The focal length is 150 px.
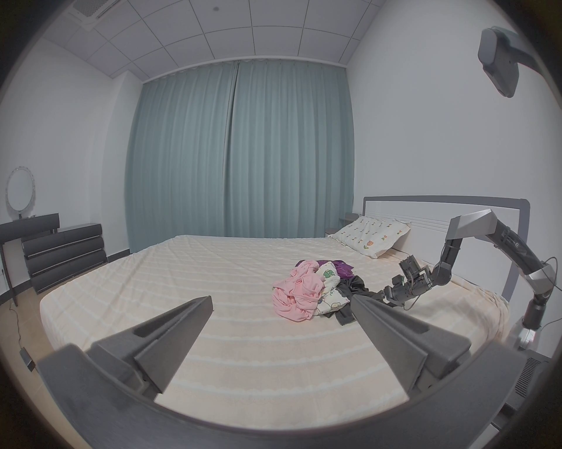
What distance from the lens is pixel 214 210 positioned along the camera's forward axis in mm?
1785

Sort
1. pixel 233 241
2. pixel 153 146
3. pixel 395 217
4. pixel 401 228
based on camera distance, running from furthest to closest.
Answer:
pixel 153 146
pixel 233 241
pixel 395 217
pixel 401 228

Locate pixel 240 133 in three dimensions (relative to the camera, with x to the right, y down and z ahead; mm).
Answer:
(-490, -1120, 1671)

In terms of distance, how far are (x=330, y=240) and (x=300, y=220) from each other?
0.534m

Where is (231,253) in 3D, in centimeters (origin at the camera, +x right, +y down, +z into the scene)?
(-34.5, 20.5, 104.1)

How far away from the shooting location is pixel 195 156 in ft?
5.519

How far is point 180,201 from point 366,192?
227.4 centimetres

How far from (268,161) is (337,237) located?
3.851ft

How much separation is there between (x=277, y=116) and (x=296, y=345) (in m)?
2.143

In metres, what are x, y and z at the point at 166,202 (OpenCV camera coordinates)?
(-1.531, -0.289, 1.747)

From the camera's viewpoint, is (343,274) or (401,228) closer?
(343,274)

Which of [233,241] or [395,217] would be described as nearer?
[395,217]

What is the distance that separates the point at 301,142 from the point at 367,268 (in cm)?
158.7

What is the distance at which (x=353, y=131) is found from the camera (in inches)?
67.51

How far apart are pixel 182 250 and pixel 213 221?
0.828 meters

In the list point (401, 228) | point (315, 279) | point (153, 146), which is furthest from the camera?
point (153, 146)

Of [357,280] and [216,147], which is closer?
[357,280]

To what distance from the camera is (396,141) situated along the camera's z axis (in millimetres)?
1009

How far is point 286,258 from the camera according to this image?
0.966 m

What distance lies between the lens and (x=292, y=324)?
414mm

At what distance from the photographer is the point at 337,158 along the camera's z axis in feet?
5.858

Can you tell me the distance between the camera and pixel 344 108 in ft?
5.448

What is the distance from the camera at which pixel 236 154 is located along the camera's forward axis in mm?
1707
